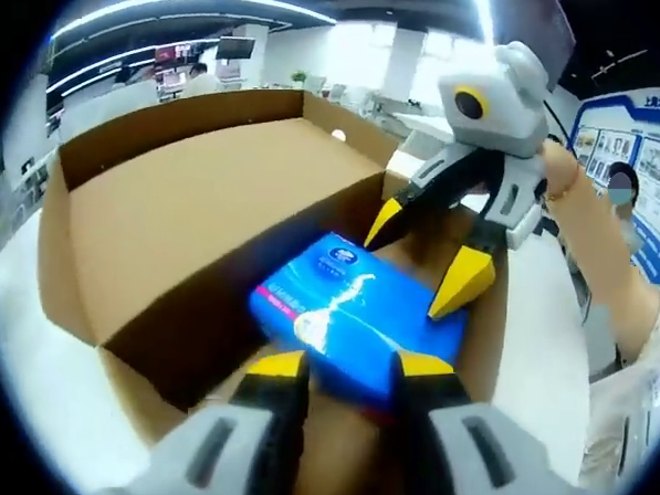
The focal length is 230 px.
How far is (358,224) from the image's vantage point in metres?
0.245

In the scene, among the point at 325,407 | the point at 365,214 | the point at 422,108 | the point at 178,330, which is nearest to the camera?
the point at 178,330

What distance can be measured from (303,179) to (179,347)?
157mm

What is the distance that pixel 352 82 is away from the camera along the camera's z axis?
3.806 meters

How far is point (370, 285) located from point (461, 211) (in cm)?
13.3

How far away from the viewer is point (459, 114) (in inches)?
4.95

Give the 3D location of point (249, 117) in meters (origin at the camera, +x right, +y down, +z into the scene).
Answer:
(-0.098, -0.154, 0.234)

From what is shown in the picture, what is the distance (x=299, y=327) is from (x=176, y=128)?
0.214m

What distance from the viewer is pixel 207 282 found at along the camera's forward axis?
115 millimetres

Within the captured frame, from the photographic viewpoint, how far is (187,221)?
4.86 inches

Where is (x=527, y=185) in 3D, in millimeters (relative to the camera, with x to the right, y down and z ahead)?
(122, -40, 102)

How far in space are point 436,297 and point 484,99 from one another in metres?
0.127

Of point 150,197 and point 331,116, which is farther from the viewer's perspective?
point 331,116

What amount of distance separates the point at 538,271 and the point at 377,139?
39.0cm

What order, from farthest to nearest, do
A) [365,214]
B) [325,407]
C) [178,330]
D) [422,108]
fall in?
1. [422,108]
2. [365,214]
3. [325,407]
4. [178,330]

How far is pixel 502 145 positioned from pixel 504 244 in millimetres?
72

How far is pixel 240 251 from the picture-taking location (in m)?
0.127

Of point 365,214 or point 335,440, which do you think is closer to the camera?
point 335,440

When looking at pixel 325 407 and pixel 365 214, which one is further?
pixel 365 214

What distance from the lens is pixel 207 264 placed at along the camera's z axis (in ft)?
0.365

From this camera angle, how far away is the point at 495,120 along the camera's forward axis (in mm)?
103

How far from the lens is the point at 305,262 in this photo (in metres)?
0.158

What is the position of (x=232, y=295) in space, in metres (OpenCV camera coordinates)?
(-0.062, 0.030, 0.136)
